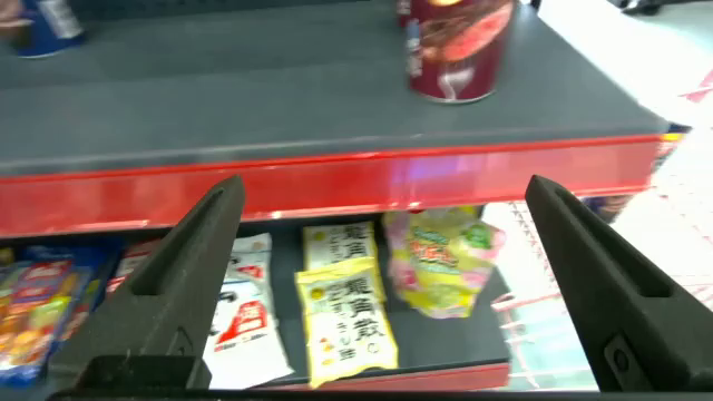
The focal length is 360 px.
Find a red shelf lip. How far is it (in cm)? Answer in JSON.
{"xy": [435, 177], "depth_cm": 23.0}
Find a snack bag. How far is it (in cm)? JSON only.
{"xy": [348, 329], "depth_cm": 54.0}
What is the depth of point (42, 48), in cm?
35.0
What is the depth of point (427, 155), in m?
0.225
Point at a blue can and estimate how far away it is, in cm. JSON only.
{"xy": [46, 31], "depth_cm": 34.4}
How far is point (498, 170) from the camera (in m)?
0.232
